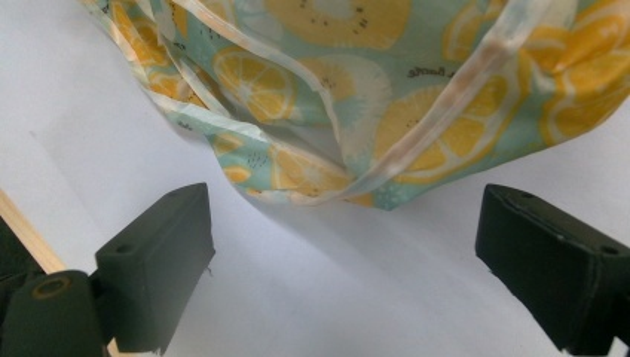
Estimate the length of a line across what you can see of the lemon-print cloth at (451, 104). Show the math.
Actual size: about 19.2 cm
Endpoints: (156, 104), (620, 104)
Apparent size = 620 - 156 = 464 px
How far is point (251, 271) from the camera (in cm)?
17.8
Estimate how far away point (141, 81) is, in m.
0.194
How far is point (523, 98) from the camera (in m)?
0.080
